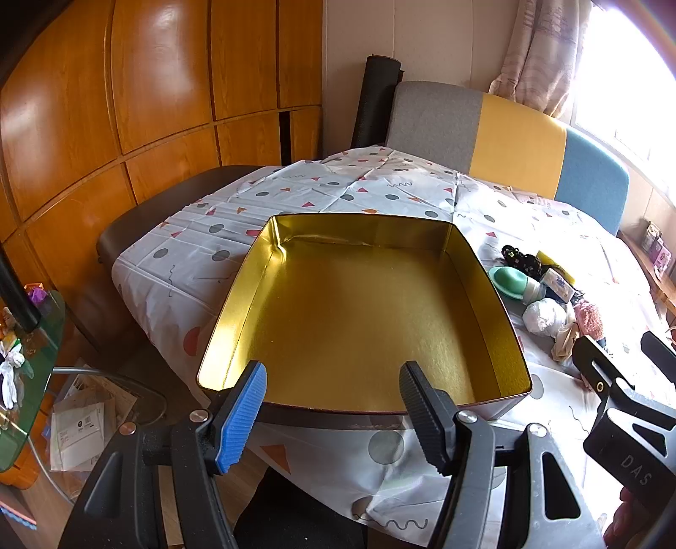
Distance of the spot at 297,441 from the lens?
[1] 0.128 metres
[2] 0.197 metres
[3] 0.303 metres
[2] 0.197 metres

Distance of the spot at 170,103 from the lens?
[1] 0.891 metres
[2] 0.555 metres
[2] 0.555 metres

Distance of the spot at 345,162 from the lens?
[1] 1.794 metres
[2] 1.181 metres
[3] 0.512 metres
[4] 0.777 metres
[4] 0.777 metres

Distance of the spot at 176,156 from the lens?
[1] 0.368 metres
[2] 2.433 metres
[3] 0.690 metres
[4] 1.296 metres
[3] 0.690 metres

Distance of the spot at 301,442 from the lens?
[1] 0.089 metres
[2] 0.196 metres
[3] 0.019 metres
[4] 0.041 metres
[2] 0.196 metres

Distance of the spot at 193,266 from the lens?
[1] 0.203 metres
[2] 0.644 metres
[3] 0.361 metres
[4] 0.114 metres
[3] 0.361 metres

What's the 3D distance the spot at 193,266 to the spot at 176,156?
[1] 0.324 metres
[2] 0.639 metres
[2] 0.639 metres

